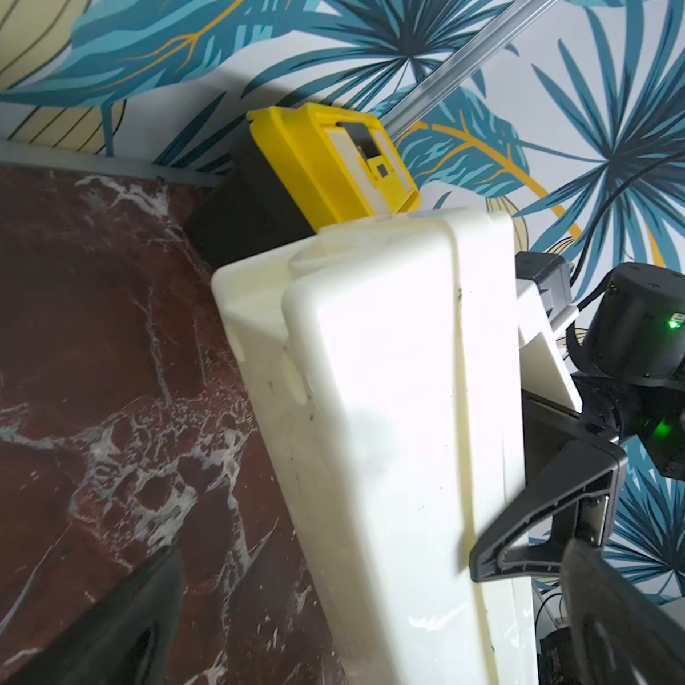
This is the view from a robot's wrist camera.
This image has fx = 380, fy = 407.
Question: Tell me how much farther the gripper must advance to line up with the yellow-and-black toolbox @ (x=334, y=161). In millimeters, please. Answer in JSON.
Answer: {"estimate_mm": 311}

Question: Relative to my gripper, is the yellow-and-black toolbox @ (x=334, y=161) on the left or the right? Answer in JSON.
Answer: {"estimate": "left"}

